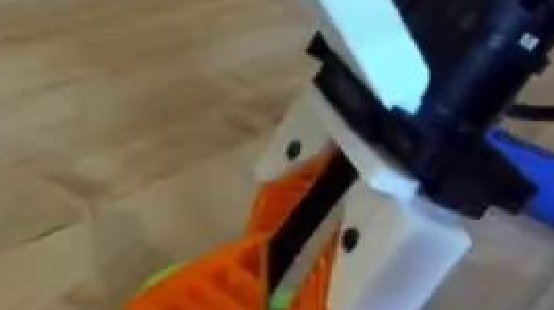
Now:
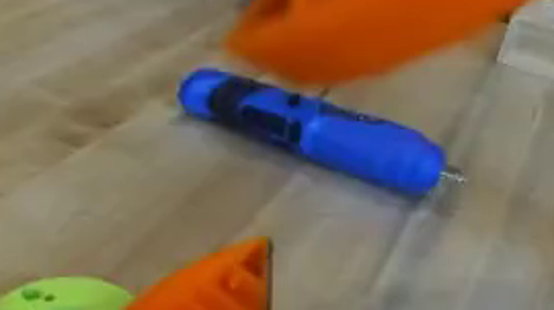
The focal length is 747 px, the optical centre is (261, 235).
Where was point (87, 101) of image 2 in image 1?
[265, 95]
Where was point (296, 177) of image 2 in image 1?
hidden
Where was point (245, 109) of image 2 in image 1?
hidden
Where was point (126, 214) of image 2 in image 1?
hidden
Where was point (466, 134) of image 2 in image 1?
out of view
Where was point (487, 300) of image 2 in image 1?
out of view
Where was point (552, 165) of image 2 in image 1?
out of view
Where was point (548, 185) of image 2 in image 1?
out of view
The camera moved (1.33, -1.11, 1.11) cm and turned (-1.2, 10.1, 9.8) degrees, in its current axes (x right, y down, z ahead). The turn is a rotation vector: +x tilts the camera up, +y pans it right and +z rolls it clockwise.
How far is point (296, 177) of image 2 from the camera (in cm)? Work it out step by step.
Match in image 1: hidden, so can't triangulate
Depth: about 54.5 cm
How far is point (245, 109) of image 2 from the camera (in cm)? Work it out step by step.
Match in image 1: hidden, so can't triangulate
Depth: about 55.9 cm
